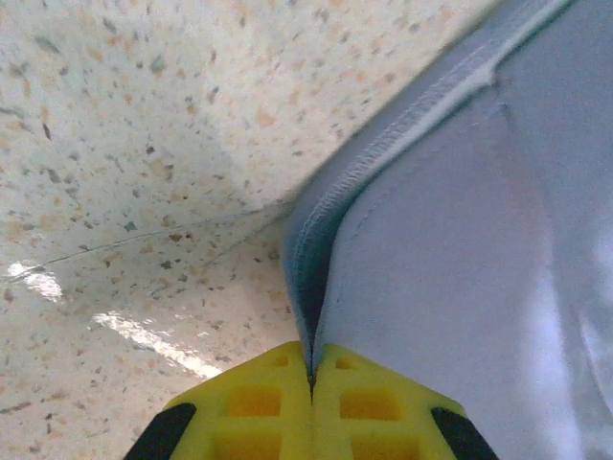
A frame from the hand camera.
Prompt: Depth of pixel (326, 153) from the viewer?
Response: 10.8 centimeters from the camera.

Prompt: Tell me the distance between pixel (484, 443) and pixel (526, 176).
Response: I get 11.7 centimeters.

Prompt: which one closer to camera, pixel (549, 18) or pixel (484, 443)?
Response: The closer one is pixel (484, 443).

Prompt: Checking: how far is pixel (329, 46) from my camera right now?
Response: Close to 9.8 centimeters.

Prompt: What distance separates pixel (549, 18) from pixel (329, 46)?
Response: About 8.1 centimeters.

